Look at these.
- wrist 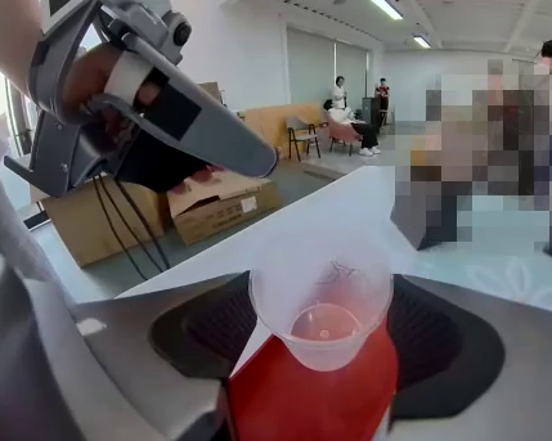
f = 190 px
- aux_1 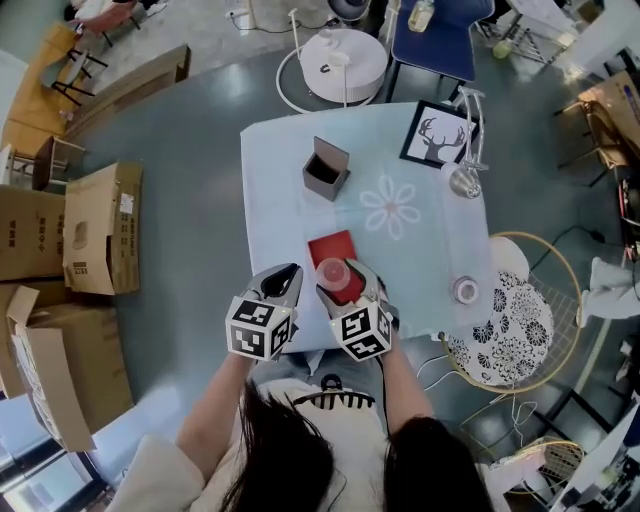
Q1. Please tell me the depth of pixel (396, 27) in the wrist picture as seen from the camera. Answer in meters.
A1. ~2.34 metres

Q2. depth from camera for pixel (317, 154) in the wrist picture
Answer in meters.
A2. ~3.39 metres

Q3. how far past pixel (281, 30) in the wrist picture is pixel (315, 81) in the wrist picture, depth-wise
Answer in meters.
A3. ~0.87 metres

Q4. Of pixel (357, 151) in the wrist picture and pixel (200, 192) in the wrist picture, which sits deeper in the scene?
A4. pixel (357, 151) in the wrist picture

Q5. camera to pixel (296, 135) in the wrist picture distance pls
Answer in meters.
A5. ~3.16 metres

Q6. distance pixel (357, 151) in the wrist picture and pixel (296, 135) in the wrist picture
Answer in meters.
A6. ~1.25 metres

